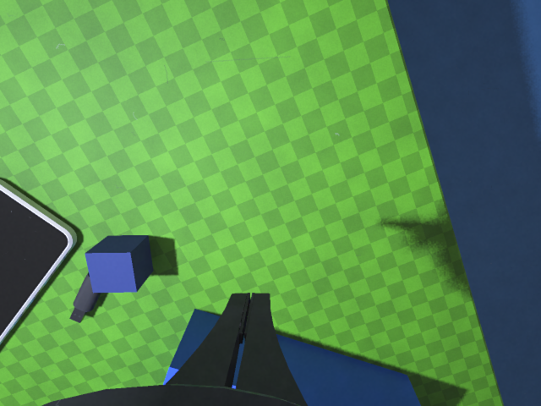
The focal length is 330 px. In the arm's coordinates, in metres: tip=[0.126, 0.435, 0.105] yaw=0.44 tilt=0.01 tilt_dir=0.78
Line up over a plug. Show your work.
Plug: at (84, 300)
Where the gripper would land: (266, 210)
Gap right in the picture ≈ -0.131 m
Gap up in the picture ≈ -0.062 m
Picture right, in the arm's axes = (cos(yaw), sin(yaw)) = (cos(0.44), sin(0.44)) = (0.905, 0.426)
Picture up, in the arm's axes = (-sin(yaw), cos(yaw)) = (-0.426, 0.905)
Move = gap right * picture right + gap up * picture up = -0.131 * (0.905, 0.426) + (-0.062) * (-0.426, 0.905) = (-0.092, -0.112) m
Goal = tip + move = (0.126, 0.435) + (-0.092, -0.112) = (0.034, 0.323) m
Distance to move = sqrt((-0.092)^2 + (-0.112)^2) = 0.145 m
Lined up to begin with (within 0.02 m)? 0.145 >= 0.02, so no
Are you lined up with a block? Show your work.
Block: at (119, 263)
Where the gripper would land: (266, 210)
Gap right in the picture ≈ -0.091 m
Gap up in the picture ≈ -0.025 m
Picture right, in the arm's axes = (cos(yaw), sin(yaw)) = (cos(0.44), sin(0.44)) = (0.905, 0.426)
Picture up, in the arm's axes = (-sin(yaw), cos(yaw)) = (-0.426, 0.905)
Move = gap right * picture right + gap up * picture up = -0.091 * (0.905, 0.426) + (-0.025) * (-0.426, 0.905) = (-0.072, -0.061) m
Goal = tip + move = (0.126, 0.435) + (-0.072, -0.061) = (0.054, 0.374) m
Distance to move = sqrt((-0.072)^2 + (-0.061)^2) = 0.094 m
Lined up (within 0.02 m)? 0.094 >= 0.02, so no
